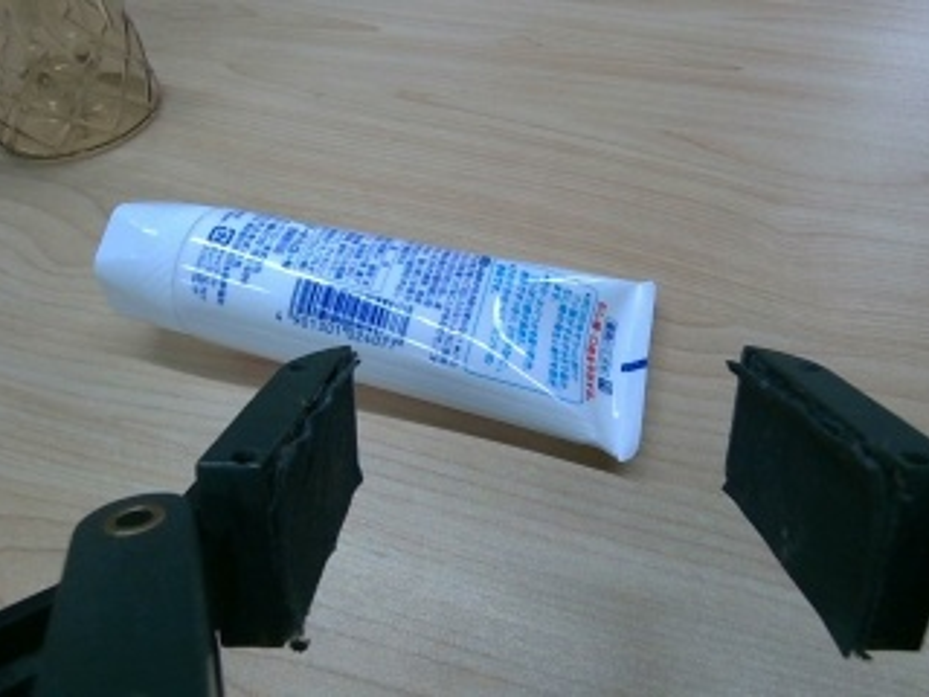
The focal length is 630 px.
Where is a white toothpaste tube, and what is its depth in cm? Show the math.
Location: (384, 306)
Opposite edges: (97, 276), (649, 374)
Size in the image = sqrt((649 - 97)^2 + (374 - 276)^2) = 561 px
Real size ≈ 15.5 cm
Depth = focal length * real size / size in the image = 630 * 15.5 / 561 = 17.4 cm
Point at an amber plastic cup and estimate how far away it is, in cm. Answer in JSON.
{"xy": [33, 71], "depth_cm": 23.4}
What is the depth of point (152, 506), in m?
0.068
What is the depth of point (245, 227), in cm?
17.3
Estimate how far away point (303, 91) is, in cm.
28.4
